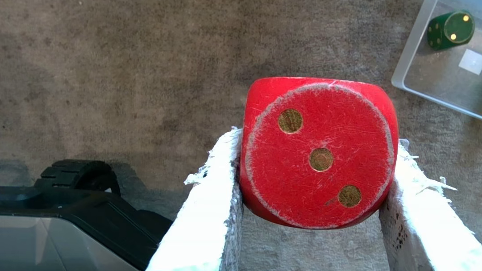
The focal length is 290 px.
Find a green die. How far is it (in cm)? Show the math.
Location: (450, 28)
Endpoints: (446, 14), (454, 46)
Size in pixels = sqrt((454 - 446)**2 + (46 - 14)**2) = 33 px
Actual size ~ 4.8 cm
Distance = focal length * actual size / size in pixels = 290 * 4.8 / 33 = 42.2 cm
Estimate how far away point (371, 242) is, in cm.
54.9
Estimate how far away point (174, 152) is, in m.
0.52
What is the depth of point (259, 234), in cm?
54.7
